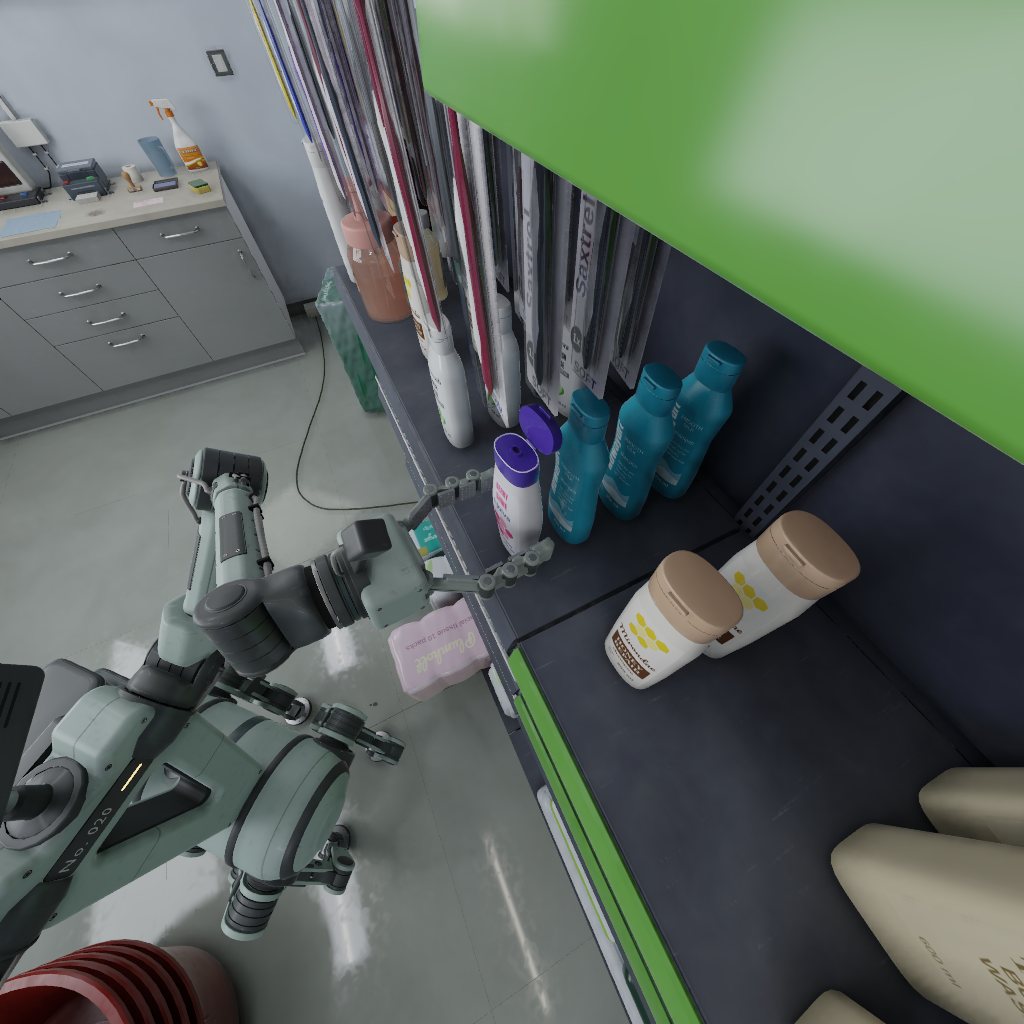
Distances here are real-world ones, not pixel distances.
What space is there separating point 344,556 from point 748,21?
331 mm

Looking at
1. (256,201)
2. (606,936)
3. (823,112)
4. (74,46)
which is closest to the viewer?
(823,112)

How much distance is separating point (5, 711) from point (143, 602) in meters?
1.621

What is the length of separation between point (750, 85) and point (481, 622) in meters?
0.769

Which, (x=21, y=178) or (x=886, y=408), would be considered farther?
(x=21, y=178)

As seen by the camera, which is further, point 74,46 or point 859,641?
point 74,46

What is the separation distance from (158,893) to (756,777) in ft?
5.922

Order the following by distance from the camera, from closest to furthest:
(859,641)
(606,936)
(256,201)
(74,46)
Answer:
1. (859,641)
2. (606,936)
3. (74,46)
4. (256,201)

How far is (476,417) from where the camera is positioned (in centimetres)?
57.9

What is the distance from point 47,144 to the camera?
1901 millimetres

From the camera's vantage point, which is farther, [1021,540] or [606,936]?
[606,936]

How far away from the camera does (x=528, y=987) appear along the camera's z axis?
1.060 metres

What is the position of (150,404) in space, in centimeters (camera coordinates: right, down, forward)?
(-225.3, -67.0, 241.6)

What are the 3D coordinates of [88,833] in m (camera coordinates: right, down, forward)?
(-0.588, 0.446, 0.538)

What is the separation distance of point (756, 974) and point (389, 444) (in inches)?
87.04

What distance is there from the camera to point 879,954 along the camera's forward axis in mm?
273

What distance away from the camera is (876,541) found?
34.9 centimetres

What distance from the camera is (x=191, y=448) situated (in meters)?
2.201

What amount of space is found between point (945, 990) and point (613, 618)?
294mm

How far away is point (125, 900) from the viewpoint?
1175mm

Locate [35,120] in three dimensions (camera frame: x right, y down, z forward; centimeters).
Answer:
(-226.0, -185.7, 183.8)

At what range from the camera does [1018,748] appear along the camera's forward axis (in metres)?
0.311

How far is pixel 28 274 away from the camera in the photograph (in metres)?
1.797
